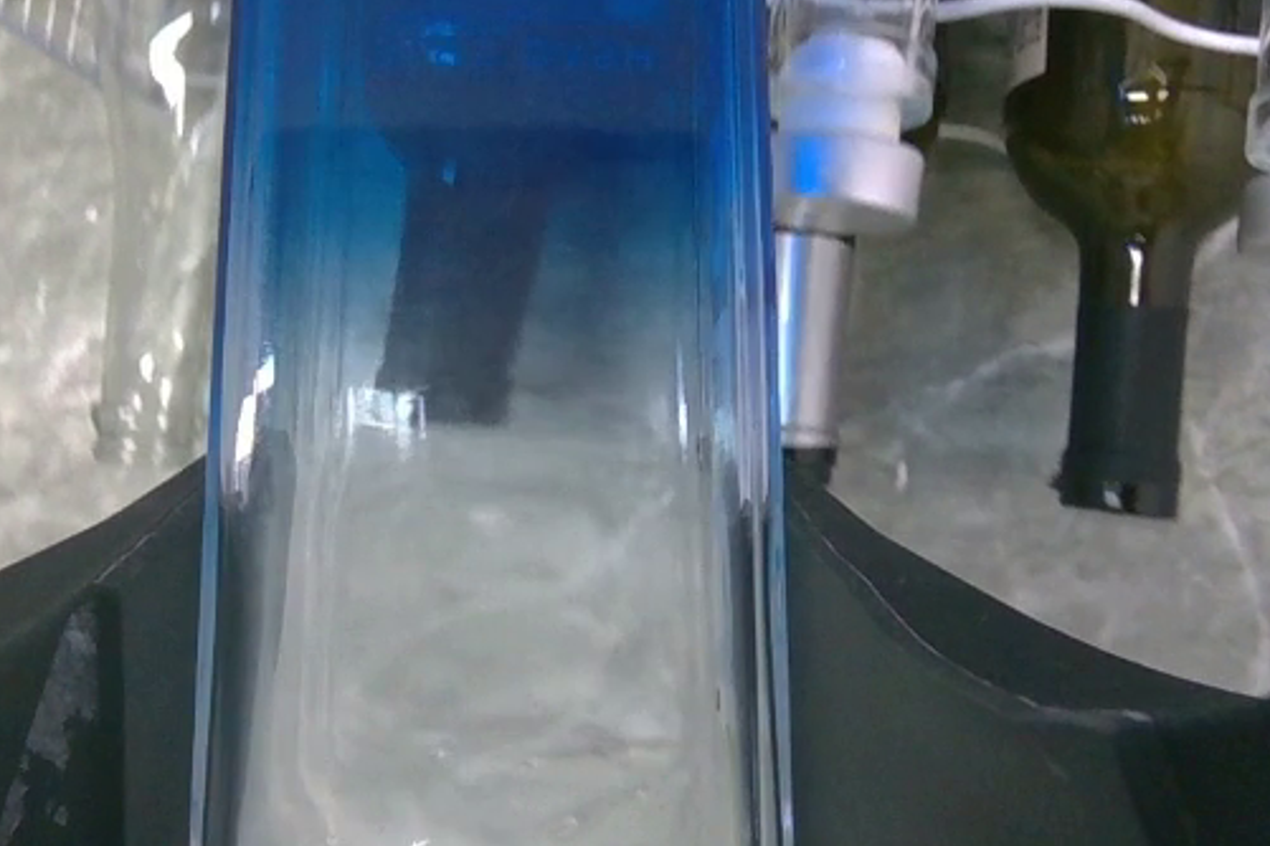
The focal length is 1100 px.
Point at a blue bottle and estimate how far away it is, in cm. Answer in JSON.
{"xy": [493, 761], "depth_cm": 10.9}
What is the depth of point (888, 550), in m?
0.10
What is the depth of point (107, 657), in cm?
9.0
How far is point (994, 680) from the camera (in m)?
0.07
